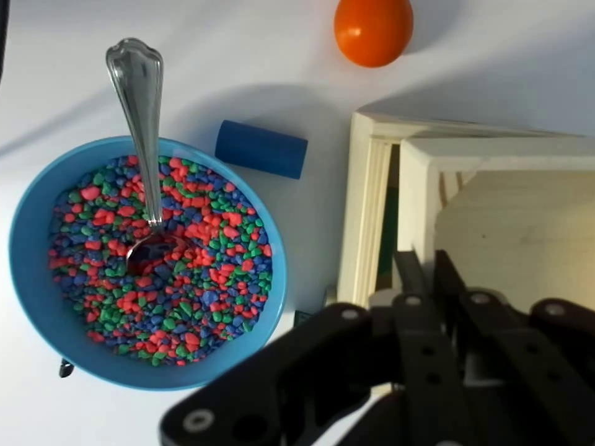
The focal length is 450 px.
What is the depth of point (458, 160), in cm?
14.9
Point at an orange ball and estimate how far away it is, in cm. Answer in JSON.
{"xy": [374, 31], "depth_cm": 28.1}
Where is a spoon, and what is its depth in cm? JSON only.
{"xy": [139, 112], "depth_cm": 22.8}
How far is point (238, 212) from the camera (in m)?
0.307
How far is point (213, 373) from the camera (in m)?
0.320
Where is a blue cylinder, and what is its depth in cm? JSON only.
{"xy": [262, 148], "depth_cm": 31.2}
